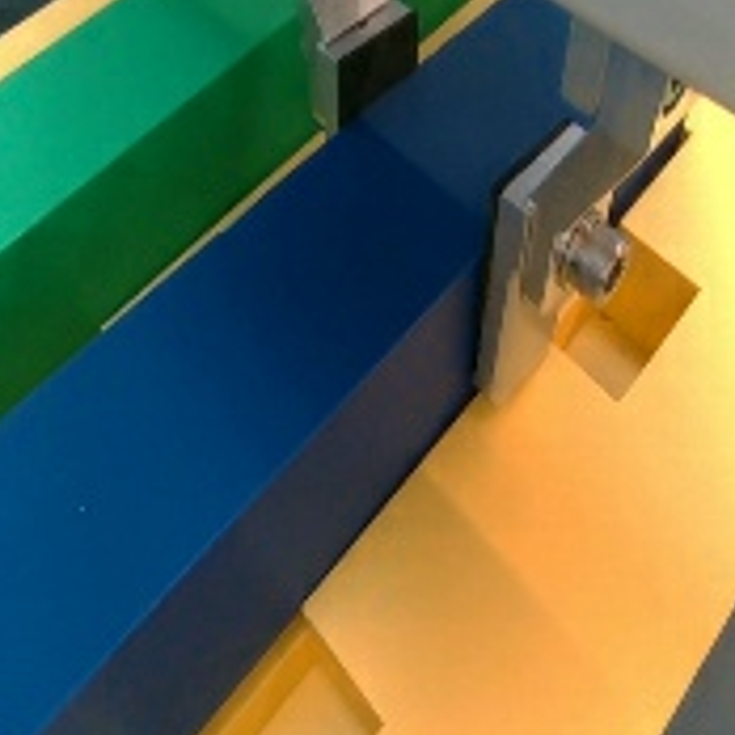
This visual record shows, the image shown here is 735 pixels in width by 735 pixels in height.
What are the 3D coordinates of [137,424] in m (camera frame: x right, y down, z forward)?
(-0.033, 0.006, 0.097)

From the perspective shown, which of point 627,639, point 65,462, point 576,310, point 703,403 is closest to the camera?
point 65,462

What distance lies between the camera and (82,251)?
0.146 metres

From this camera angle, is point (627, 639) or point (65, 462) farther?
point (627, 639)

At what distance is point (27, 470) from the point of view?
9.4cm

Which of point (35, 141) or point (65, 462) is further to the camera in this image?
point (35, 141)

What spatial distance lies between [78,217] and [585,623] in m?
0.118

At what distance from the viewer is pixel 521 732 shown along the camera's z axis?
0.360ft

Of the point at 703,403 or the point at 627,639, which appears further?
the point at 703,403

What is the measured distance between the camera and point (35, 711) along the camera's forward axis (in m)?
0.078

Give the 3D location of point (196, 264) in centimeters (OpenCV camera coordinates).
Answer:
(-2.8, -1.3, 11.2)

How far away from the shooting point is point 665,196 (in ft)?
0.534

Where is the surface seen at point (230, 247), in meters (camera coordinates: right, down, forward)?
(-0.023, -0.015, 0.113)

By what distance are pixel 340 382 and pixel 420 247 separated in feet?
0.082

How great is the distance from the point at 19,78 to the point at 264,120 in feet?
0.180

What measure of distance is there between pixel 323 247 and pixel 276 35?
6.4 cm

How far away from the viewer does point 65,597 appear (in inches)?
3.33

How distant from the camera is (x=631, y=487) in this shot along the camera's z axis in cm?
12.8

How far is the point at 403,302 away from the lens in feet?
0.350

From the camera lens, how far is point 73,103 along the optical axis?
0.150 meters

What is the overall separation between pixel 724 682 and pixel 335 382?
0.126m

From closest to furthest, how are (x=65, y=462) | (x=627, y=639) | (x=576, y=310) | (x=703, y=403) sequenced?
1. (x=65, y=462)
2. (x=627, y=639)
3. (x=703, y=403)
4. (x=576, y=310)
